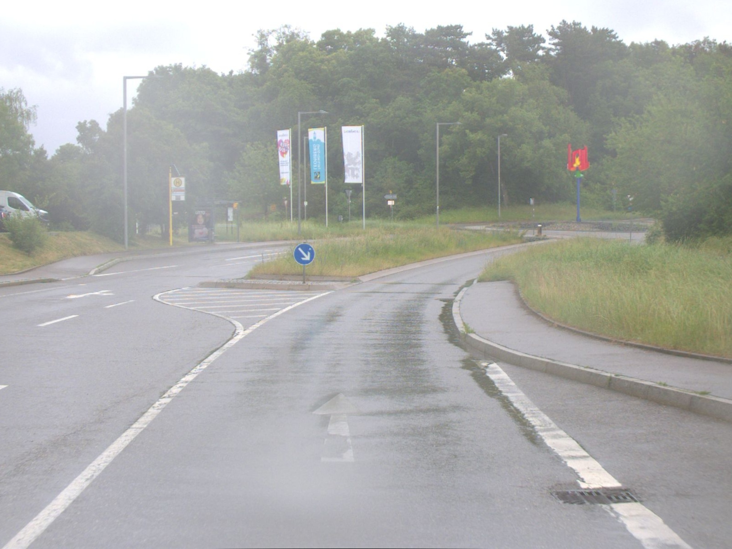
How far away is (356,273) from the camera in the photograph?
5033cm

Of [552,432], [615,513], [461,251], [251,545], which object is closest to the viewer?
[251,545]

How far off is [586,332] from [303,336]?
21091 millimetres

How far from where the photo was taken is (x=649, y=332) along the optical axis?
67.8ft

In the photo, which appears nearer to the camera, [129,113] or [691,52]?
[691,52]

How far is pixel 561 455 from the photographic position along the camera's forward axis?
11901 mm

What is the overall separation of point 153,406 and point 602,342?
8.29m

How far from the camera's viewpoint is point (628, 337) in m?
20.7

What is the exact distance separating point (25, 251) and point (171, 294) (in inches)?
779

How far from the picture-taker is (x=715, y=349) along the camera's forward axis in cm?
1787

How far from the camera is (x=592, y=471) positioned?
10.8 m

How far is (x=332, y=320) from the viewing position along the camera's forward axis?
142 feet

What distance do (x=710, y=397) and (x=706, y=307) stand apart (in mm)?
7642

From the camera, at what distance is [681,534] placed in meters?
8.44

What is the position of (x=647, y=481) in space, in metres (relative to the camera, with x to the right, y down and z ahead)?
(1.84, 1.34, 10.26)

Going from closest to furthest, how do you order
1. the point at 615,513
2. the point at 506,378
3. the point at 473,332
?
the point at 615,513, the point at 506,378, the point at 473,332

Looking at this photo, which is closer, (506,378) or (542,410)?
(542,410)

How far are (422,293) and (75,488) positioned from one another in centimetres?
3367

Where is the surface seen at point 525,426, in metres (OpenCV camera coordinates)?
(1.34, 1.27, 13.23)

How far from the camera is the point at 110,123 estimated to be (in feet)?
252

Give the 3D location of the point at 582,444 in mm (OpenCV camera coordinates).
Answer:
(1644, 1285, 11967)

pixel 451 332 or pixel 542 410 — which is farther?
pixel 451 332

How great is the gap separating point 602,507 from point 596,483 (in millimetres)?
773
